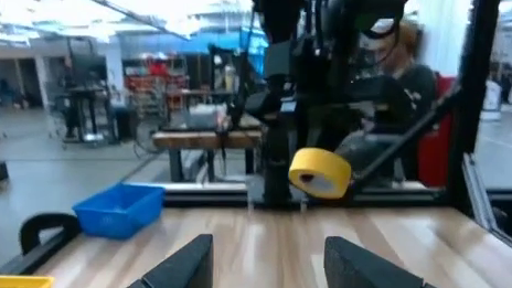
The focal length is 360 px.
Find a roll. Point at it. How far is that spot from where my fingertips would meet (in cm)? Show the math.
Where the fingertips would meet: at (271, 258), depth ≈ 11.0 cm
Roll: at (320, 171), depth ≈ 35.4 cm
Forward = object depth − fingertip depth = 35.4 − 11.0 = 24.4 cm
Right of the fingertips ≈ 7.1 cm
Down from the fingertips ≈ -4.4 cm
Total distance = √(forward² + right² + down²) = √(24.4² + 7.1² + (-4.4)²) = 25.8 cm
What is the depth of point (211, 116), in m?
2.021
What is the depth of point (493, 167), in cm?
334.3
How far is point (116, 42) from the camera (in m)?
4.791
